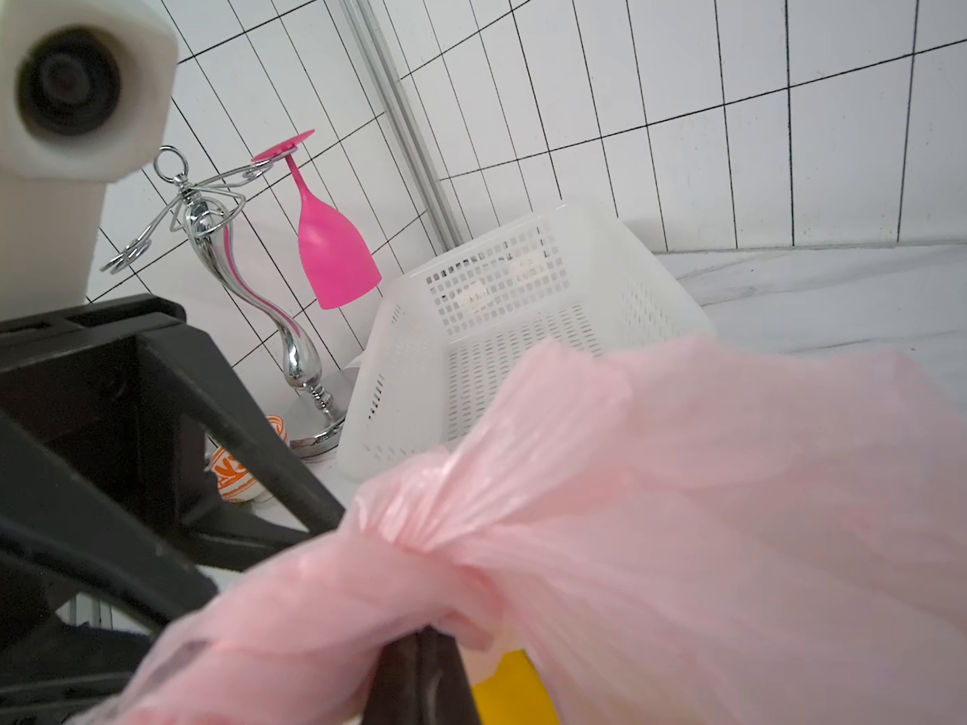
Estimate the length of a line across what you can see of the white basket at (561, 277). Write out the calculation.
Actual size: about 26.9 cm
Opposite edges: (356, 385), (656, 259)
Size in the image = sqrt((656 - 356)^2 + (385 - 259)^2) = 325 px
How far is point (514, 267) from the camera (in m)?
0.578
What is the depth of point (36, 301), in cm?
11.8
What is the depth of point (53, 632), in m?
0.107
